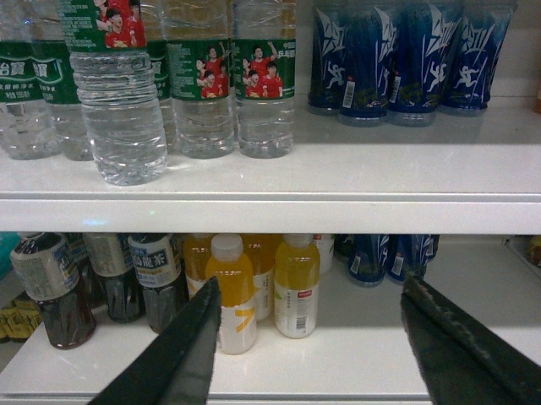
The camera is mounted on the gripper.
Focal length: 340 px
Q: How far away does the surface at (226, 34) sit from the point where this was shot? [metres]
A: 0.318m
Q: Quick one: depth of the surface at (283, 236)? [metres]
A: 0.460m
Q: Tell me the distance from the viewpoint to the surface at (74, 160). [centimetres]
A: 36.2cm
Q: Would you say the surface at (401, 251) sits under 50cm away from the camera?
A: no
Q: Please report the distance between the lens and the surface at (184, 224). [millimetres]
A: 292mm
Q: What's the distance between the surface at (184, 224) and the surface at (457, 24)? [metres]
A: 0.480m
